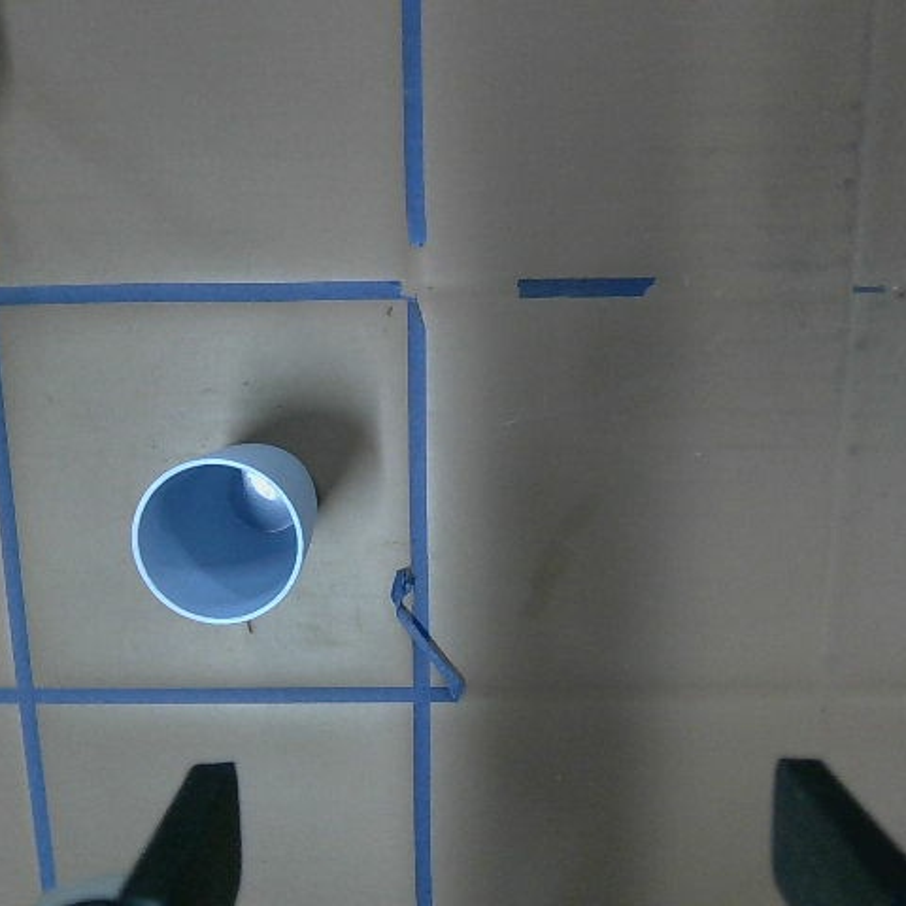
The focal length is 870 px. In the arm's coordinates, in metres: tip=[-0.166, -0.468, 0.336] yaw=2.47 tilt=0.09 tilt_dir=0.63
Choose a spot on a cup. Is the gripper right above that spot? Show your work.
Cup: at (221, 527)
Spot straight below the gripper: (478, 445)
Error right in the picture ≈ -0.142 m
Error up in the picture ≈ -0.041 m
Picture right, in the arm's axes = (cos(yaw), sin(yaw)) = (cos(2.47), sin(2.47)) = (-0.783, 0.622)
Picture up, in the arm's axes = (-sin(yaw), cos(yaw)) = (-0.622, -0.783)
Move = error right × picture right + error up × picture up = -0.142 × (-0.783, 0.622) + (-0.041) × (-0.622, -0.783) = (0.137, -0.056) m
Target = tip + move = (-0.166, -0.468) + (0.137, -0.056) = (-0.029, -0.524) m
Length of the move = √(0.137² + (-0.056)²) = 0.148 m
Lined up (within 0.02 m)? 0.148 ≥ 0.02, so no
